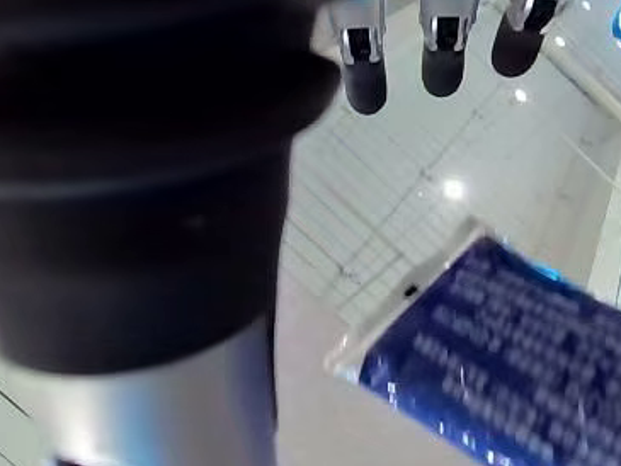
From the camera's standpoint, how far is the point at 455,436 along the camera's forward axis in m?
0.110

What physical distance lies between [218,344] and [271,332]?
0.013 metres

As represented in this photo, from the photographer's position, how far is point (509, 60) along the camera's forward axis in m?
0.164

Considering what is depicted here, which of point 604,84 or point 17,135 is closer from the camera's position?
point 17,135

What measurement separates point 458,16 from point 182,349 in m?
0.111

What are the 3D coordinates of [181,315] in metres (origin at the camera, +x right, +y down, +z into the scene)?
(-0.015, 0.009, 0.063)

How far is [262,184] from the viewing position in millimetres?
61

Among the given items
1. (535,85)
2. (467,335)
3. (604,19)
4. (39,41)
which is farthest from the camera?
(535,85)

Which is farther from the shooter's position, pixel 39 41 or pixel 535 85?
pixel 535 85

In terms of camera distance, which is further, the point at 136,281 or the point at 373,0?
the point at 373,0

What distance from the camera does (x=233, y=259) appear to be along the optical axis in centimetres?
6.4

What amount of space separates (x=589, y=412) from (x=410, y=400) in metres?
0.036

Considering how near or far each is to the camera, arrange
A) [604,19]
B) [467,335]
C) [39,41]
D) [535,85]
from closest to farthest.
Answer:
[39,41]
[467,335]
[604,19]
[535,85]

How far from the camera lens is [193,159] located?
0.052 m

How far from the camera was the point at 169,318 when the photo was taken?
0.204 feet

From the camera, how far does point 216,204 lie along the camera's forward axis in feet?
0.191

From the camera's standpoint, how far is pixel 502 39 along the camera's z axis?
164 mm

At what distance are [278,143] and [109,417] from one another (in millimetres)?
39

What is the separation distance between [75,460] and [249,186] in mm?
42

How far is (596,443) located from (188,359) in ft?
0.261

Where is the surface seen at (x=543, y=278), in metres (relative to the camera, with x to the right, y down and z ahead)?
(0.056, 0.011, 0.119)

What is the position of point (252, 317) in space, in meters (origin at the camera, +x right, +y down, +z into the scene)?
(-0.008, 0.011, 0.072)

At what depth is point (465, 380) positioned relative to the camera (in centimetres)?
10.9
